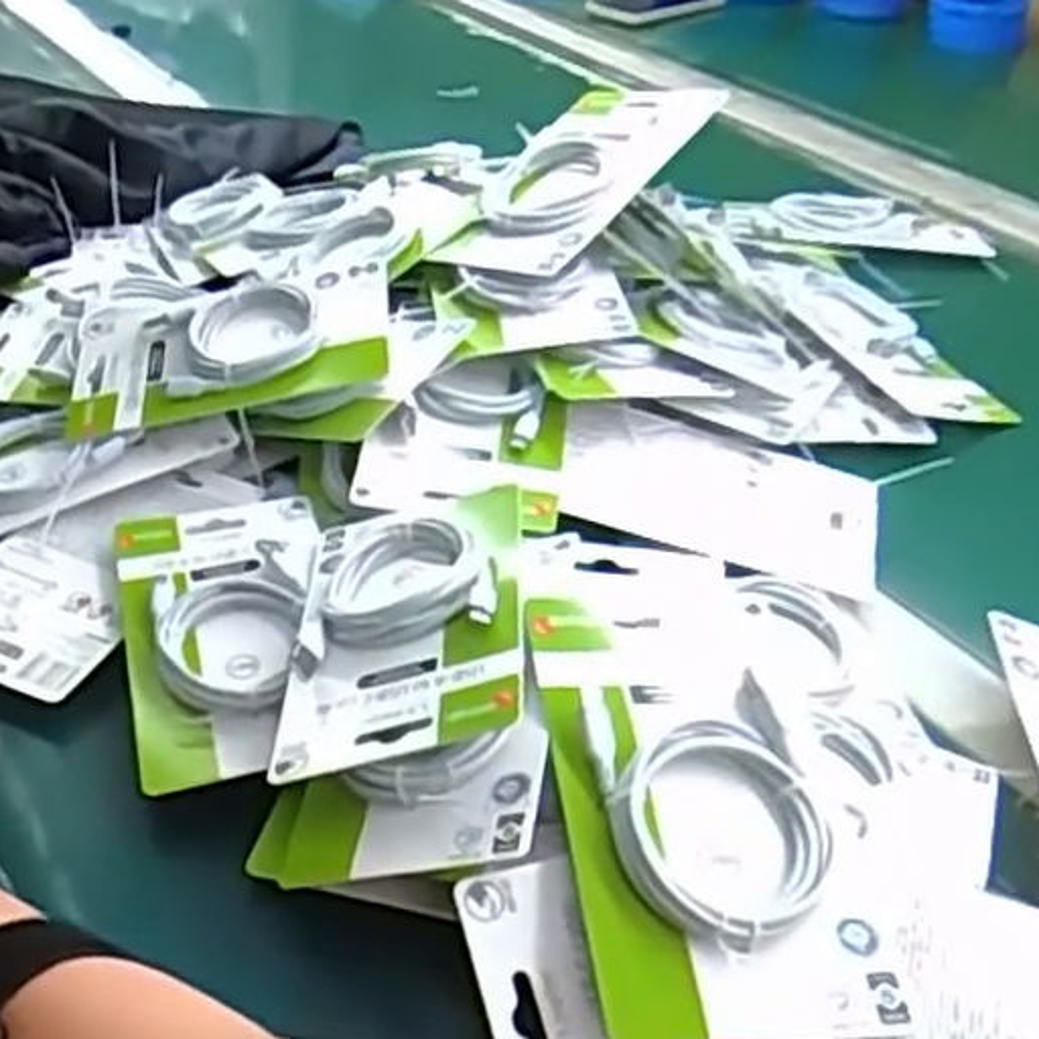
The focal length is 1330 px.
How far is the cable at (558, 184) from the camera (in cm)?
76.1
